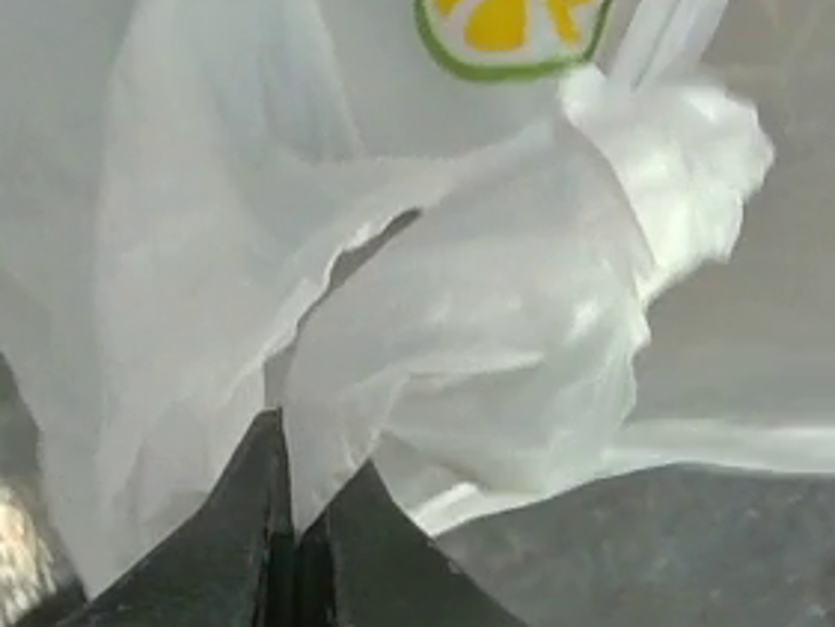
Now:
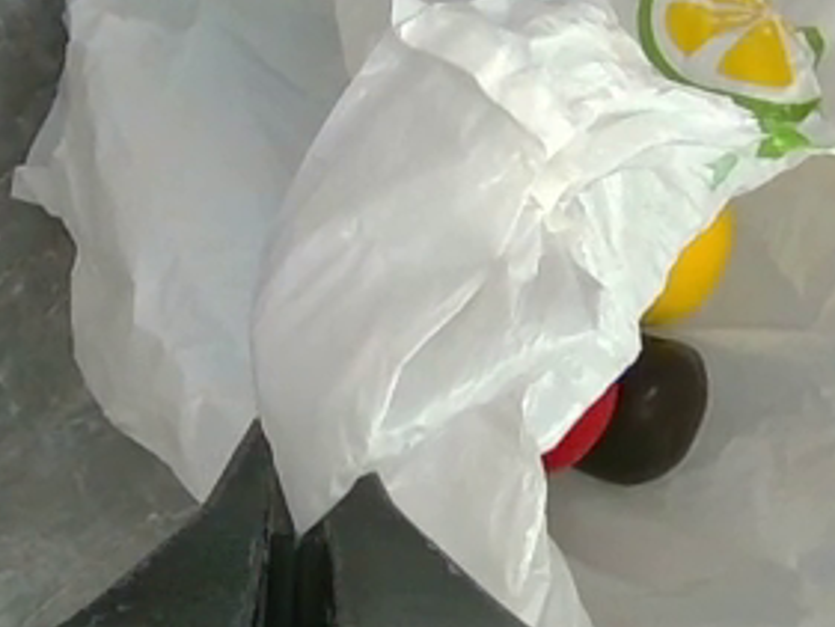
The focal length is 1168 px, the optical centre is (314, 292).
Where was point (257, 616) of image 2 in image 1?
on the gripper
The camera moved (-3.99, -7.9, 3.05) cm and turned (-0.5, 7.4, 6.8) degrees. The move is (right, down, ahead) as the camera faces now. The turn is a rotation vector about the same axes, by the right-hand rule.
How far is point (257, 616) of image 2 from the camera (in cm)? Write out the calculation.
Match in image 1: it moves with the camera, so can't triangulate
Depth ≈ 8.6 cm
